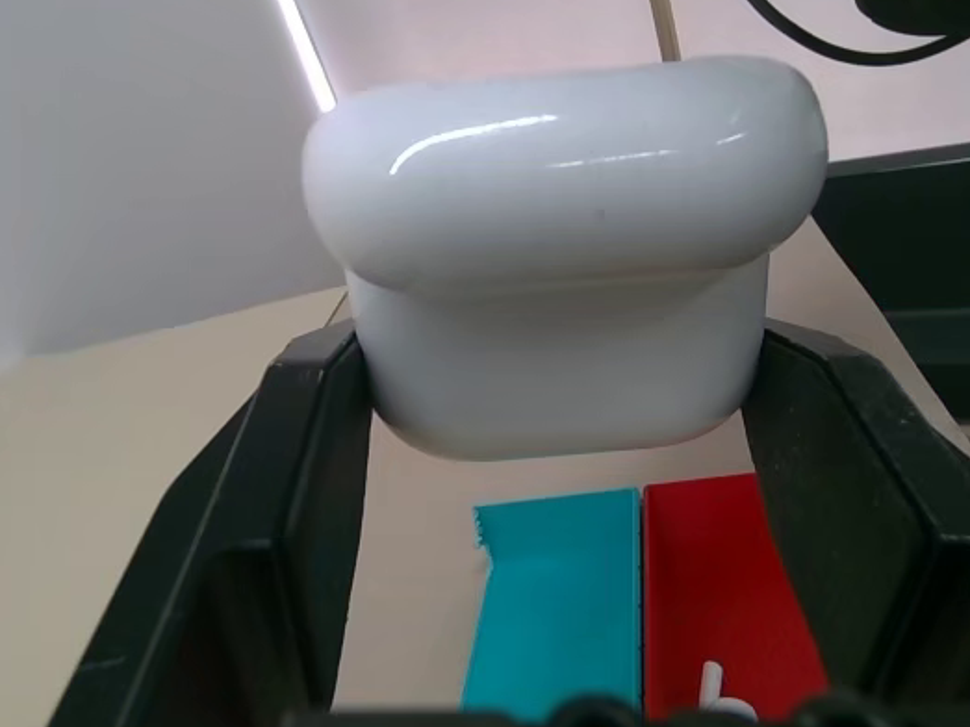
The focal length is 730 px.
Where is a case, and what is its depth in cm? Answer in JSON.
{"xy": [561, 260], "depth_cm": 7.2}
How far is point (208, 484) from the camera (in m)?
0.07
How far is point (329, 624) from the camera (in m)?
0.07
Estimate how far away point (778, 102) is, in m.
0.07
